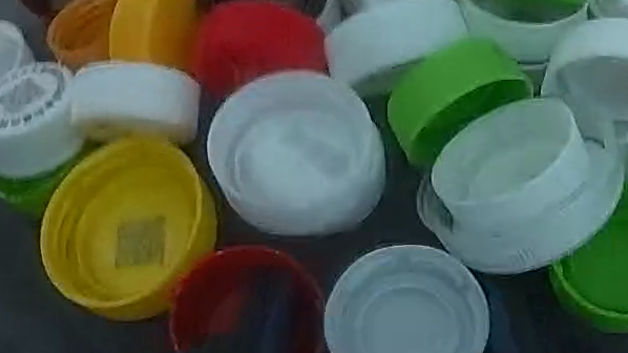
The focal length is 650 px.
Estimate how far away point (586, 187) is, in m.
0.109
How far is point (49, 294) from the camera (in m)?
0.129
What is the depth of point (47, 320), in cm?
12.5
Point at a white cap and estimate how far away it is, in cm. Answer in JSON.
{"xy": [405, 320], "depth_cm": 11.0}
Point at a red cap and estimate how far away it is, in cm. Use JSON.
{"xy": [224, 294], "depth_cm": 11.5}
